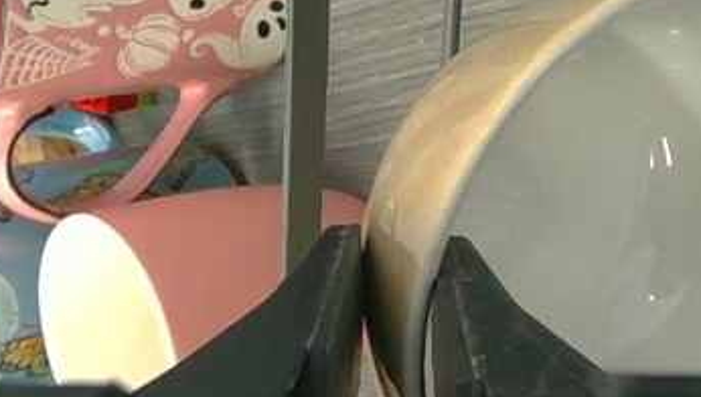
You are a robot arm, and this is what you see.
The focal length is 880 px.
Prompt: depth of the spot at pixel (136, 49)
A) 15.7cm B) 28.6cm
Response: B)

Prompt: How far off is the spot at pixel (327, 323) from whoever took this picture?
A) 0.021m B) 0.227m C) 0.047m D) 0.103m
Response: D)

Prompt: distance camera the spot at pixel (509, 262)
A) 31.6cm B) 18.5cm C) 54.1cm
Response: B)

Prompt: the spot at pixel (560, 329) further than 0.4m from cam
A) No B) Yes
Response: A)

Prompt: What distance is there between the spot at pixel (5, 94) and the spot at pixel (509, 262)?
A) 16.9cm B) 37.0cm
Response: A)

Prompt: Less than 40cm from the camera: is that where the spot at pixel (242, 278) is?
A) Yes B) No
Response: A)

